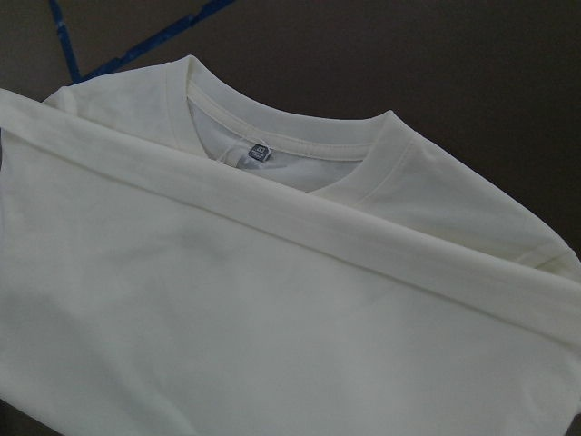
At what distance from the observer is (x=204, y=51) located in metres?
0.325

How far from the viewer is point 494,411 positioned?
255 mm

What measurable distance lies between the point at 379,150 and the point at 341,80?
2.25 inches

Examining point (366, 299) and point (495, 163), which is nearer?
point (495, 163)

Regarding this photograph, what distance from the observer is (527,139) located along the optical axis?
0.258 metres

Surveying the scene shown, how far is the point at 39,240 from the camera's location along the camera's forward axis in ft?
1.264

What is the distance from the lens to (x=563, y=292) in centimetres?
24.2

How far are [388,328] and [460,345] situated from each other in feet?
0.151

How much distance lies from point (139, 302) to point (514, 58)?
12.71 inches

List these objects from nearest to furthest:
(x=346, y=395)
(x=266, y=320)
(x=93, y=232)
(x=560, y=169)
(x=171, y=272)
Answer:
1. (x=560, y=169)
2. (x=346, y=395)
3. (x=266, y=320)
4. (x=171, y=272)
5. (x=93, y=232)

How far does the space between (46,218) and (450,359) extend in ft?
1.173

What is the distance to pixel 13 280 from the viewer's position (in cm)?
38.7

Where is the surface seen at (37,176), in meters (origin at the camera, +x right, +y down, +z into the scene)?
(-0.235, -0.037, 0.388)

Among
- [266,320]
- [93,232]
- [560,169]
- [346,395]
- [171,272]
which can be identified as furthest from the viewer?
[93,232]

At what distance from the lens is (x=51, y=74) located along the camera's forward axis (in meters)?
0.379

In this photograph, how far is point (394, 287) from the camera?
0.932 ft

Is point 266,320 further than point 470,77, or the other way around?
point 266,320

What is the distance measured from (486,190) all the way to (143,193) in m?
0.258

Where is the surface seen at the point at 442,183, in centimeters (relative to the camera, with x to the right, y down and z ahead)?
(9.7, -2.2, 27.0)

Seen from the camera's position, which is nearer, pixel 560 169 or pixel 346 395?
pixel 560 169

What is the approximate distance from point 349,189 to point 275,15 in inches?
5.48

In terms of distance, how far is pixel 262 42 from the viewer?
311 millimetres

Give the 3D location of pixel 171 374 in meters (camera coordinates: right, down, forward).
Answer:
(-0.093, 0.122, 0.325)
